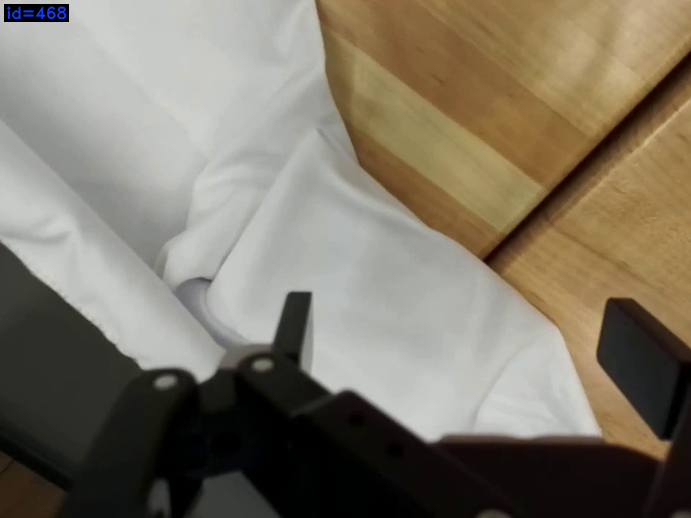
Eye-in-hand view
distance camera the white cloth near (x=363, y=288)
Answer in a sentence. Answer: From the viewpoint of this photo, the white cloth near (x=363, y=288) is 25.8 centimetres away.
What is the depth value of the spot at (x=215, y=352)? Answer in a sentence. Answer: The spot at (x=215, y=352) sits 24.1 centimetres from the camera.
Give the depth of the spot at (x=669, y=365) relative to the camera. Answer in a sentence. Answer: From where the picture was taken, the spot at (x=669, y=365) is about 12.4 centimetres away.
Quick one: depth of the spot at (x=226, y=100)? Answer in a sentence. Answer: Measured from the camera, the spot at (x=226, y=100) is 23.0 centimetres away.
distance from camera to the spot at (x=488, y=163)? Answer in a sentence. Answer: In camera coordinates, the spot at (x=488, y=163) has a depth of 21.8 centimetres.
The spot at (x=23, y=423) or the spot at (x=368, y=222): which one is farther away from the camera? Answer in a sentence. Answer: In terms of distance to the camera, between the spot at (x=23, y=423) and the spot at (x=368, y=222) the larger belongs to the spot at (x=23, y=423).
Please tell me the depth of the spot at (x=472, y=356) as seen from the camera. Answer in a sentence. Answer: The camera is separated from the spot at (x=472, y=356) by 25.0 centimetres.
